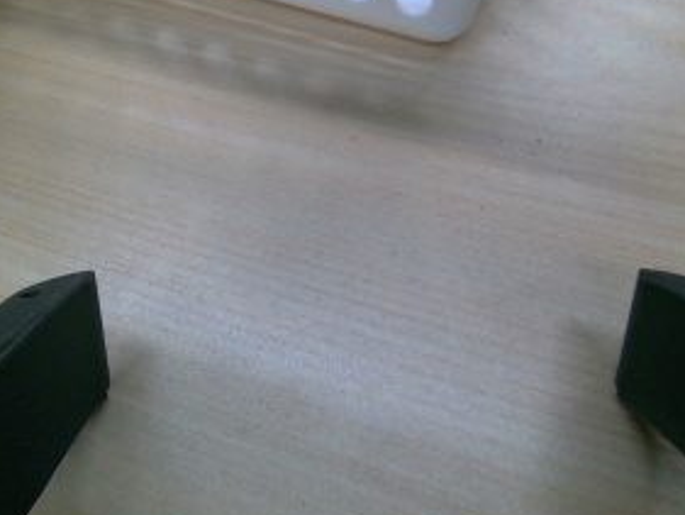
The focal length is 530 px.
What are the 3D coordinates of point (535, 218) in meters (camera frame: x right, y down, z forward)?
(0.041, -0.008, 0.115)

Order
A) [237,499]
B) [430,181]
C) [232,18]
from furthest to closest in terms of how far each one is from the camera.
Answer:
[232,18] → [430,181] → [237,499]

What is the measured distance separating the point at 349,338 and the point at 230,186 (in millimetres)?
43

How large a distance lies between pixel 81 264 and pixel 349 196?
0.192ft

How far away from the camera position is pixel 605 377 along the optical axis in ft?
0.332

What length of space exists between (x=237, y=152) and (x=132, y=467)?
0.225 ft

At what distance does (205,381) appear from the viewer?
0.320ft

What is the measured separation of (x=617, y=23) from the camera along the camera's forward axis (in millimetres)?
142

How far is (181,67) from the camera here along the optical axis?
131mm

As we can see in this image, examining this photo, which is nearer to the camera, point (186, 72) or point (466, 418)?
point (466, 418)

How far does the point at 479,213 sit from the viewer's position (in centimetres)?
11.5

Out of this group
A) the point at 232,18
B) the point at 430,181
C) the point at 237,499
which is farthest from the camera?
the point at 232,18

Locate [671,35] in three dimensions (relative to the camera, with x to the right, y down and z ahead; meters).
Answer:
(0.085, -0.057, 0.140)

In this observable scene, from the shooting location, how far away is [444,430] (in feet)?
0.313

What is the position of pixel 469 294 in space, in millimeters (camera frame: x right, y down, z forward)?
(25, 7, 107)

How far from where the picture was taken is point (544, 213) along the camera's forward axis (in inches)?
4.56

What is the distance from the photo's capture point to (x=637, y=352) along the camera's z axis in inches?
3.25

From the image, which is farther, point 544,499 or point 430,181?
point 430,181

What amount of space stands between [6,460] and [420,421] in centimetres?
6.5

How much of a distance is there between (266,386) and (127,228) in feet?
0.150

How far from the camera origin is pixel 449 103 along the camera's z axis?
128 millimetres

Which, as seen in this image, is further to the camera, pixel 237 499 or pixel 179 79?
pixel 179 79
